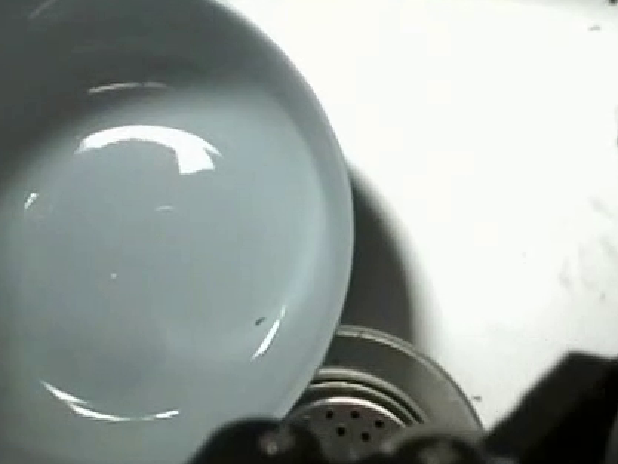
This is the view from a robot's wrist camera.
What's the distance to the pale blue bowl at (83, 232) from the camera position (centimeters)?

43.0

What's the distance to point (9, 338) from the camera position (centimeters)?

42.5

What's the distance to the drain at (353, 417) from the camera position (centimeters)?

40.8

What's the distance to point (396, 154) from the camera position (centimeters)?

42.2

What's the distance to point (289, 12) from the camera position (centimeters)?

43.7

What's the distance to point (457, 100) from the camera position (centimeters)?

42.2

